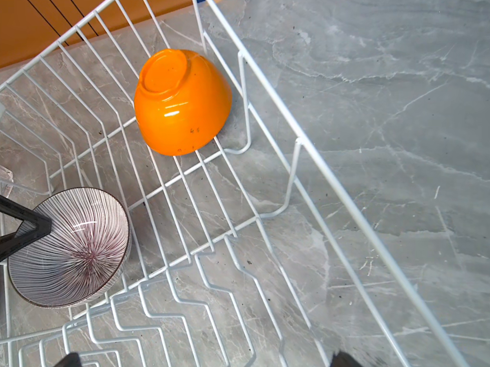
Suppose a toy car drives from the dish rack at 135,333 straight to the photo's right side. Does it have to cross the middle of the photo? yes
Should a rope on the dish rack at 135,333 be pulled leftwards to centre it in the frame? no
